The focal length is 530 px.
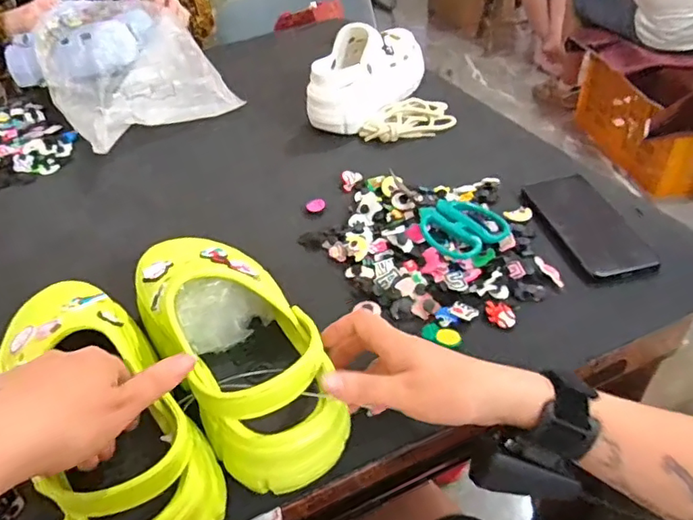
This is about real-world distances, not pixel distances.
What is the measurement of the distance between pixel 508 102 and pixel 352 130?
1.855m

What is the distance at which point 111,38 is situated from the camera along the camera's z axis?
2.778ft

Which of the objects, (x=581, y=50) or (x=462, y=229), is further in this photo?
(x=581, y=50)

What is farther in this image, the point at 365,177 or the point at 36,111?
the point at 36,111

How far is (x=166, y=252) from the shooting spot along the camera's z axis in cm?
47.3

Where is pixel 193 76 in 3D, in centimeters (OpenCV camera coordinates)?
(-24.3, -29.1, 83.5)

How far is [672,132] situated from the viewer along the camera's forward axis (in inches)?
67.44

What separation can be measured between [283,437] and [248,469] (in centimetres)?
3.6

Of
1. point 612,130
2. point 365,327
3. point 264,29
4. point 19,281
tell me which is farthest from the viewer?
point 612,130

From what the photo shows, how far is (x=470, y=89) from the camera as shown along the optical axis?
8.579 feet

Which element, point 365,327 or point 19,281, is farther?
point 19,281

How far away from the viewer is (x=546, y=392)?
32.8cm

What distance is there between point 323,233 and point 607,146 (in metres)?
1.938

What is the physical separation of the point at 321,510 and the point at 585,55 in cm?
215.7

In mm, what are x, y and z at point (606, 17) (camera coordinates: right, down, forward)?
(974, -908, 1970)

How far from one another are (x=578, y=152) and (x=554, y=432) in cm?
207.1

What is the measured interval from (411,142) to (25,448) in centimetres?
61.8

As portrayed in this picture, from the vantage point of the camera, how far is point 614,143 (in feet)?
6.841

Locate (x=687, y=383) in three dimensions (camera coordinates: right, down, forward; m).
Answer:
(0.453, 0.165, 0.699)

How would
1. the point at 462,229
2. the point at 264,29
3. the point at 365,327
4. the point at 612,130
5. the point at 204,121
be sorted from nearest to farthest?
the point at 365,327 → the point at 462,229 → the point at 204,121 → the point at 264,29 → the point at 612,130

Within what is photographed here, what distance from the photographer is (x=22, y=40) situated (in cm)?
89.6

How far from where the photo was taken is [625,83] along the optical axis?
187.0 cm

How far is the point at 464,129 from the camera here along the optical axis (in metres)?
0.749
